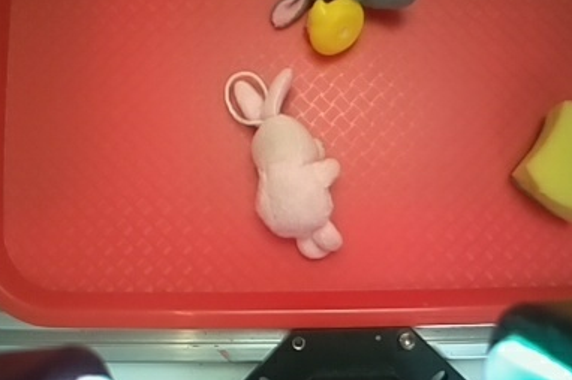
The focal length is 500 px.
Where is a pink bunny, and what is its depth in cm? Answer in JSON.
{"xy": [288, 169], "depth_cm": 25.3}
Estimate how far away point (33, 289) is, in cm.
27.7
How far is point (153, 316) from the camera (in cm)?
26.8
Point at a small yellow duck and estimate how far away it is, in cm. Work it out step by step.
Position in the image: (333, 26)
Edge pixels: (306, 32), (365, 20)
Size in the image = sqrt((365 - 306)**2 + (32 - 20)**2) = 60 px
Real size ~ 3.3 cm
Distance from the camera = focal length * real size / size in the image = 500 * 3.3 / 60 = 27.5 cm
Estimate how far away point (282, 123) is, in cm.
25.9
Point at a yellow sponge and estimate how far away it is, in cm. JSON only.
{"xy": [563, 160], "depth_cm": 26.7}
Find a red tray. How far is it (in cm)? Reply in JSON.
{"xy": [98, 136], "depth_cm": 28.2}
